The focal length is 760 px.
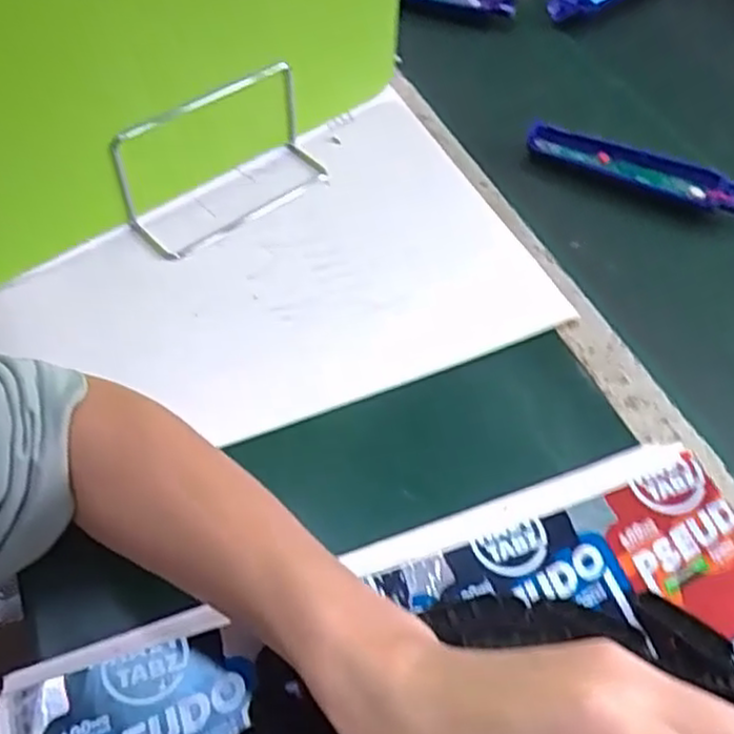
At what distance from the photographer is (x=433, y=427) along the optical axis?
461 mm

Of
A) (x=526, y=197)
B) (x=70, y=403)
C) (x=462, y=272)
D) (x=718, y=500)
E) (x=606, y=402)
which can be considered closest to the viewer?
(x=70, y=403)

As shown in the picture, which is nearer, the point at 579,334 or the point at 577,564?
the point at 577,564

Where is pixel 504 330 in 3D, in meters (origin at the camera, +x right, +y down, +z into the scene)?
(0.090, -0.024, 0.500)

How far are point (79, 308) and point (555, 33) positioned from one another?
0.556 m

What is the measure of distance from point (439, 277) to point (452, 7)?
1.280 feet

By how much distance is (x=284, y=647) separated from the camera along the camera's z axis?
29.0 centimetres

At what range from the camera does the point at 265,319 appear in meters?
0.517

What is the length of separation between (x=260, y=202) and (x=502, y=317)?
216mm

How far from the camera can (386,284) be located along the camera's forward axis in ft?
1.715

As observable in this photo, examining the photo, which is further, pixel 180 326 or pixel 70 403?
pixel 180 326

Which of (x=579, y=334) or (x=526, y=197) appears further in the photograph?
(x=526, y=197)

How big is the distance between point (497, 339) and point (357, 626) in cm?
25.9

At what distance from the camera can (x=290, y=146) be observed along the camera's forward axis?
0.625 metres

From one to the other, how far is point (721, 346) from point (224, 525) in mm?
387

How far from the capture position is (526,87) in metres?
0.834

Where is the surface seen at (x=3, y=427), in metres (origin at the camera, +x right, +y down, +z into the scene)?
(-0.162, 0.027, 0.339)

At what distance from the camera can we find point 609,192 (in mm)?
607

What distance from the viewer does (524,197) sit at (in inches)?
24.69

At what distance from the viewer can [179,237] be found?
0.562 metres

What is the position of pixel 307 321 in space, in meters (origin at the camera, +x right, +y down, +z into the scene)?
(-0.040, -0.031, 0.513)

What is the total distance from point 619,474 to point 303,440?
183mm

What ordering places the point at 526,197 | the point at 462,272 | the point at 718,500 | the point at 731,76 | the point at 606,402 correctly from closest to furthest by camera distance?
1. the point at 718,500
2. the point at 606,402
3. the point at 462,272
4. the point at 526,197
5. the point at 731,76
